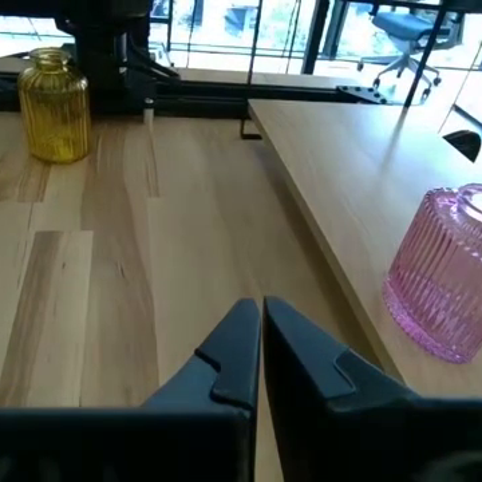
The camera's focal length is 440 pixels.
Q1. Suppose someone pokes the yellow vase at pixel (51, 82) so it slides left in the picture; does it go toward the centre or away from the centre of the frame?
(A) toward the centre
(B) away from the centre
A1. (B)

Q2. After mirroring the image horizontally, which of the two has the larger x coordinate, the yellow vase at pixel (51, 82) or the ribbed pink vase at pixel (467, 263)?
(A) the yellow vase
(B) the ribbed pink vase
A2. (A)

